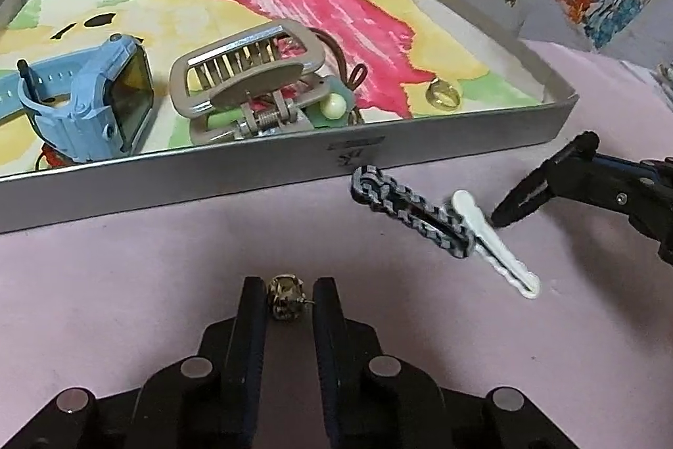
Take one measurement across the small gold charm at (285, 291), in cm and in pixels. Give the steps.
Real span ≈ 1.5 cm
Endpoints: (284, 274), (289, 321)
Span in the image = sqrt((289 - 284)^2 + (321 - 274)^2) = 47 px
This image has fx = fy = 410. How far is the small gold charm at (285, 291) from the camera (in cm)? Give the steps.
Distance = focal length * real span / span in the image = 410 * 1.5 / 47 = 13.1 cm
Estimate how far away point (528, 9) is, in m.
1.005
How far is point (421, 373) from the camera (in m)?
0.071
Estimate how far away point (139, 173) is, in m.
0.125
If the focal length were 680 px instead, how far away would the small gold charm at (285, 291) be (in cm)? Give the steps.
Distance = focal length * real span / span in the image = 680 * 1.5 / 47 = 21.7 cm
